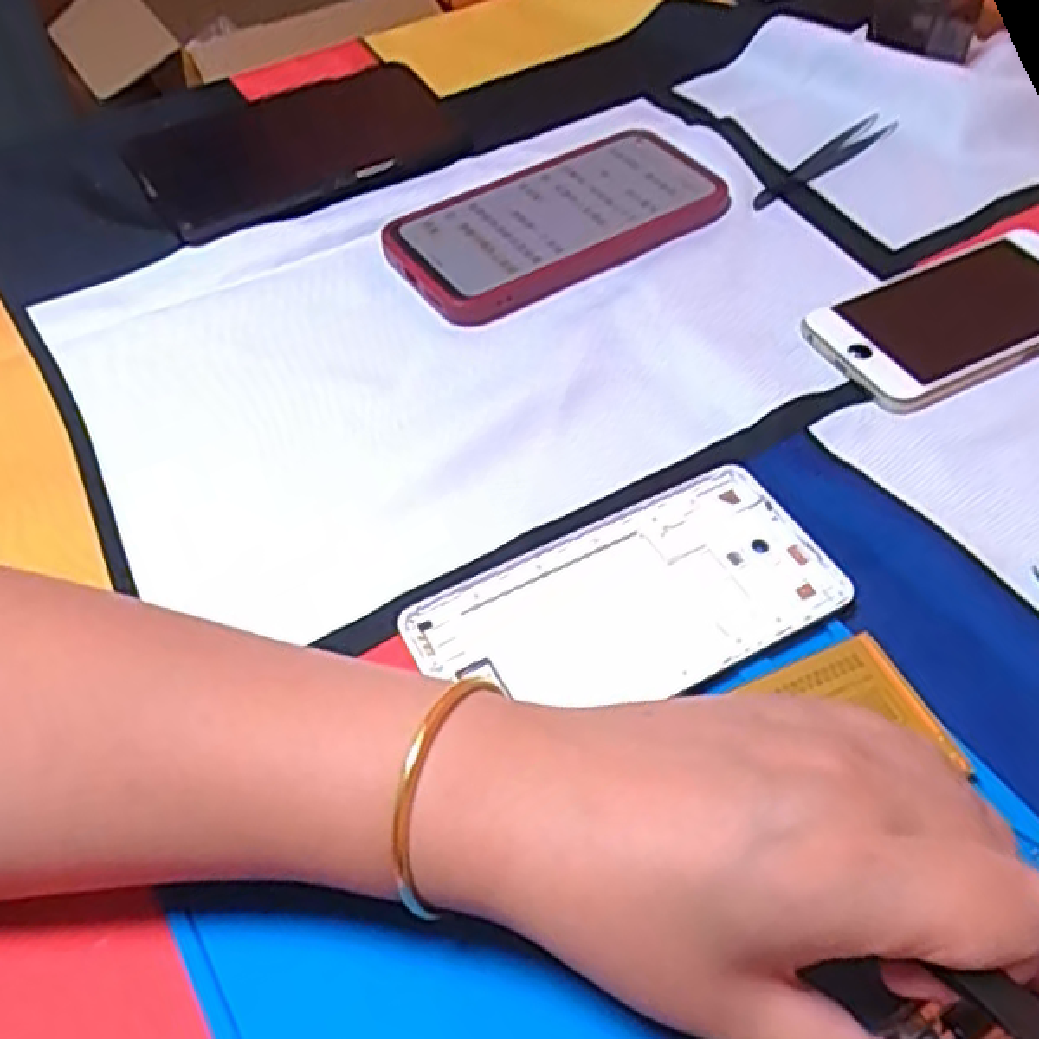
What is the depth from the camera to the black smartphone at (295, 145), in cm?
52.2
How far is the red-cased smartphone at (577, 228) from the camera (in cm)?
48.5
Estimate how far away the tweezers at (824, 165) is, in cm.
52.1
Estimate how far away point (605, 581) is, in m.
0.341
